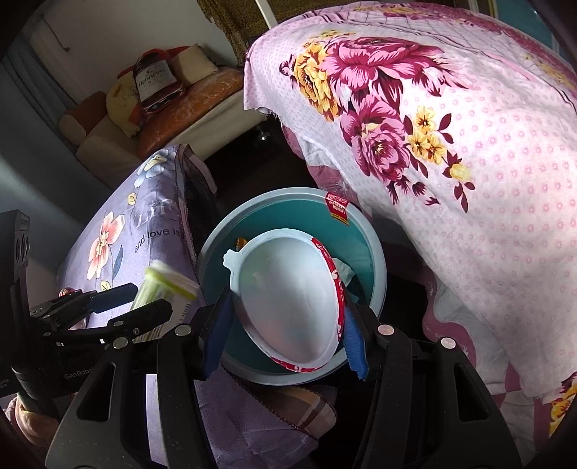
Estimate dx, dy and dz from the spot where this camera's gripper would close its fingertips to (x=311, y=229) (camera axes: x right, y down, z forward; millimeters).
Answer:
(39, -40, 208)

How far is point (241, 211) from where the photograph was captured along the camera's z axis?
300 mm

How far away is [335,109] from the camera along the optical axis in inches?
10.55

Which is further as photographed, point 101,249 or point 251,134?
point 251,134

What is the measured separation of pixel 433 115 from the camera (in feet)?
0.46

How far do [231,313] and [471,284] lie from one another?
0.22 metres

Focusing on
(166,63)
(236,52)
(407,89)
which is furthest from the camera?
(236,52)

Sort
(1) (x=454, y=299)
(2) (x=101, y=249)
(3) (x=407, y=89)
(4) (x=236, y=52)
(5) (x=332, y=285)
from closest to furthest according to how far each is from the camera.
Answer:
1. (5) (x=332, y=285)
2. (3) (x=407, y=89)
3. (1) (x=454, y=299)
4. (2) (x=101, y=249)
5. (4) (x=236, y=52)

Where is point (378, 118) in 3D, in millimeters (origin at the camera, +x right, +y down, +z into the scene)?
(101, -122, 202)

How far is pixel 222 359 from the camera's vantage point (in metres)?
0.20

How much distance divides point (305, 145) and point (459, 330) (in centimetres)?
47.2

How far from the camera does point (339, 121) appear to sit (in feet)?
0.92

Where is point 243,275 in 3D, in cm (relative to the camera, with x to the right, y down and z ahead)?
(-2.1, 2.2, 11.2)

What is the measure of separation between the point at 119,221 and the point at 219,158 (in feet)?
3.18

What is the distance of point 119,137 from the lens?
83.7cm

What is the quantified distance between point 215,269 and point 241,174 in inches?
35.41

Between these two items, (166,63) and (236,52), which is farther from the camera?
(236,52)

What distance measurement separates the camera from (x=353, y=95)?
0.711 feet

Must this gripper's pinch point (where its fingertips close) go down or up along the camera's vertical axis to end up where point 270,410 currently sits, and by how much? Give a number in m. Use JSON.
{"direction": "down", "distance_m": 0.131}

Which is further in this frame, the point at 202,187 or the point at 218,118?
the point at 218,118

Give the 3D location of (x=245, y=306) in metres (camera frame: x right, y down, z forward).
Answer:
(-0.021, 0.038, 0.109)

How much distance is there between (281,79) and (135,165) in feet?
2.87

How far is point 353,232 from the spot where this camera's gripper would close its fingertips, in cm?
15.6

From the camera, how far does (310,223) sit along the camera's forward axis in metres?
0.32

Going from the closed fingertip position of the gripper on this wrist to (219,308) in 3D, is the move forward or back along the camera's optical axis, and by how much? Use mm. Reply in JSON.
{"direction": "back", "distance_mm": 38}

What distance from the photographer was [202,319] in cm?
8.3

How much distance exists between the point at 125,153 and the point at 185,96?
1.406 ft
